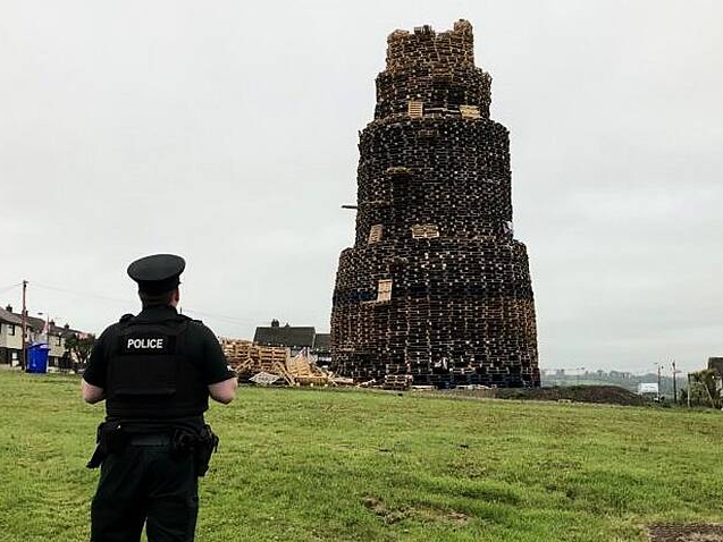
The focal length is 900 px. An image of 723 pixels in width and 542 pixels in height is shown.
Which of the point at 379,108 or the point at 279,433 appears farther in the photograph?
the point at 379,108

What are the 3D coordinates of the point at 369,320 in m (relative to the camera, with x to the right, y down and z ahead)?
(0.38, 2.35, 43.02)

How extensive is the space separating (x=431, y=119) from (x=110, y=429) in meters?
38.4

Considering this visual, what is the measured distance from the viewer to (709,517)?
464 inches

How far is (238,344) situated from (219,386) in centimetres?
3237

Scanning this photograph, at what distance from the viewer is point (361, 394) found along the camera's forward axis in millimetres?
30763

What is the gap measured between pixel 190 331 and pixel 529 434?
42.6 feet

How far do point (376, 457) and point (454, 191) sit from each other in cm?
2960

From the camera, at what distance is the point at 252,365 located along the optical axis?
37.3 meters

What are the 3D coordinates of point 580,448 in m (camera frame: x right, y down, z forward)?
(4.00, 3.24, 16.59)

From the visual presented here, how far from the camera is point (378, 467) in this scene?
1372 centimetres

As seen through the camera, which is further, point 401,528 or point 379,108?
point 379,108

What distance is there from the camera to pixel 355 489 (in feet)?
40.5

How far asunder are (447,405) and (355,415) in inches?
201

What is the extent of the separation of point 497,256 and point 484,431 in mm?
24283

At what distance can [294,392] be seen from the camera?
2922 centimetres

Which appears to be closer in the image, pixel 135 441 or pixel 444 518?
pixel 135 441

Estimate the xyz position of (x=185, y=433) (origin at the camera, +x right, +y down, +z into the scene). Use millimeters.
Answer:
(-1259, 1164, 6473)

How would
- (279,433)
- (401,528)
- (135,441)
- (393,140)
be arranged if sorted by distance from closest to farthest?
(135,441) < (401,528) < (279,433) < (393,140)

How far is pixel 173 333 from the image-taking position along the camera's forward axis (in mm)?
6625

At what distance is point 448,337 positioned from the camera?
41345 mm

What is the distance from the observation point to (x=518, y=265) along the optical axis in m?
43.7

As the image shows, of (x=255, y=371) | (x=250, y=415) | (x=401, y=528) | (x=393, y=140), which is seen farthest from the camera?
(x=393, y=140)
